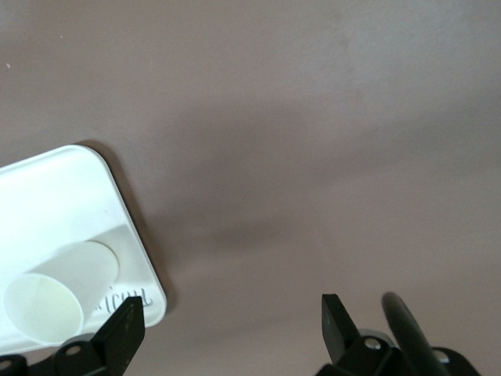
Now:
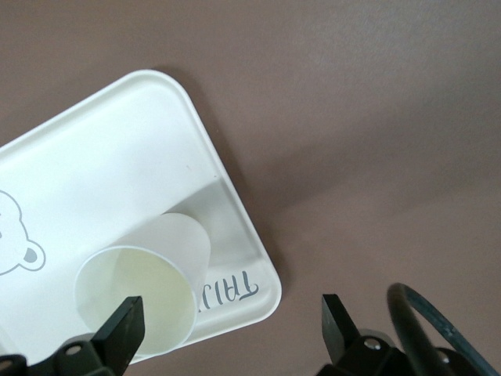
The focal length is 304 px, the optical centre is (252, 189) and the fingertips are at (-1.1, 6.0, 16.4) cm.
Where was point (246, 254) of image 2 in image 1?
[144, 277]
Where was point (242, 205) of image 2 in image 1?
[141, 245]
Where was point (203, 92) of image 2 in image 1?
[120, 162]
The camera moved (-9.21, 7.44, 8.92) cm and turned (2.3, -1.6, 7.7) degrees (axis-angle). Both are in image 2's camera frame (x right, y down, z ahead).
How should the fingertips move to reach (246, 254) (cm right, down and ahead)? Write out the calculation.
Same point in image 1: (144, 277)
Lens distortion: small
Without the rotation = (144, 277) rotated by (-2.3, 1.6, -7.7) degrees = (166, 303)
Shift in x = 166 - 246 = -80 px
Pixels from centre = 166 - 252 = -86 px
Depth = (focal length * move right - pixels from centre * move ahead) / shift = (304 * (-9.21) - (-86) * 8.92) / (-80) = (-2799.84 - (-767.12)) / (-80) = -2032.72 / (-80) = 25.4 cm
Right of the camera = (x - centre x) * depth / focal length = (246 - 252) * 25.4 / 304 = -0.5 cm
Down from the camera = (y - centre y) * depth / focal length = (254 - 189) * 25.4 / 304 = 5.4 cm
From the fingertips = (right, down, depth) - fingertips = (-0.5, 5.4, 25.4) - (-1.1, 6.0, 16.4) = (0.6, -0.6, 9.0) cm
If I closed now, would that point be between the fingertips? no
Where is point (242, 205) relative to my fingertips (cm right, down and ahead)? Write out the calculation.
Same point in image 1: (141, 245)
Lens distortion: small
Without the rotation = (141, 245) rotated by (-2.3, 1.6, -7.7) degrees = (159, 271)
Shift in x = 159 - 242 = -83 px
Pixels from centre = 159 - 252 = -93 px
Depth = (focal length * move right - pixels from centre * move ahead) / shift = (304 * (-9.21) - (-93) * 8.92) / (-83) = (-2799.84 - (-829.56)) / (-83) = -1970.28 / (-83) = 23.7 cm
Right of the camera = (x - centre x) * depth / focal length = (242 - 252) * 23.7 / 304 = -0.8 cm
Down from the camera = (y - centre y) * depth / focal length = (205 - 189) * 23.7 / 304 = 1.2 cm
From the fingertips = (right, down, depth) - fingertips = (-0.8, 1.2, 23.7) - (-1.1, 6.0, 16.4) = (0.3, -4.8, 7.3) cm
If I closed now, would that point be between the fingertips? no
